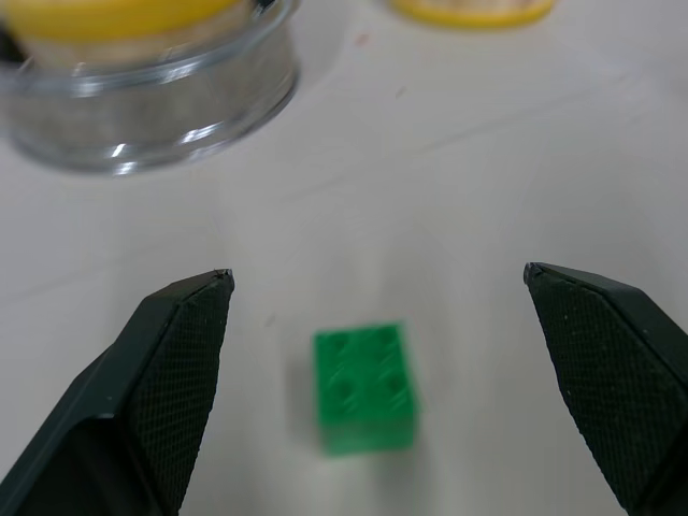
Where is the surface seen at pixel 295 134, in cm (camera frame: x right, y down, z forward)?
(-3.1, -8.0, 27.0)

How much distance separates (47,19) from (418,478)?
0.28 metres

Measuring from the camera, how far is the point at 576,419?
0.272 feet

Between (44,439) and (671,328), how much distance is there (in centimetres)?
9.3

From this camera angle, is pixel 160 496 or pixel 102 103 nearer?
pixel 160 496

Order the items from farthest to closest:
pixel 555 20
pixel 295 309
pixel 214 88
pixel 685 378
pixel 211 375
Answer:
pixel 555 20, pixel 214 88, pixel 295 309, pixel 211 375, pixel 685 378

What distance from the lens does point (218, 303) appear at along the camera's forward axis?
0.09 meters

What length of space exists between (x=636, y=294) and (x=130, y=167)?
26.7cm

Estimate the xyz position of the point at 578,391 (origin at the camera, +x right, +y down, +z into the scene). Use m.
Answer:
(0.045, 0.025, 0.081)

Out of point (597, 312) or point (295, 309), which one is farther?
point (295, 309)

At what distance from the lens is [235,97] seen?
26.9cm

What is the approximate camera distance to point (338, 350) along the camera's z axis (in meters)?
0.13

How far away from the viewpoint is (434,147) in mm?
260

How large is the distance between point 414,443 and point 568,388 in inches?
2.73

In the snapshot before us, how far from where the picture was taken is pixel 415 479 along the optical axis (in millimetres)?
136

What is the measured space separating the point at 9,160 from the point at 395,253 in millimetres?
260

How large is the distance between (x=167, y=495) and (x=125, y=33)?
0.824 feet

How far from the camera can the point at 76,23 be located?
0.22m

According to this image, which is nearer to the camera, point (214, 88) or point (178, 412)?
point (178, 412)

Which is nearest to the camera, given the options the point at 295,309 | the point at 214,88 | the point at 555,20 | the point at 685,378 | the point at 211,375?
the point at 685,378

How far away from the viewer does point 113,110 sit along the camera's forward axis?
245 millimetres

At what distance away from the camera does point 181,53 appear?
23.6 cm

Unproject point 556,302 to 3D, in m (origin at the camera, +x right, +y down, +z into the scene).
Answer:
(0.045, 0.009, 0.090)
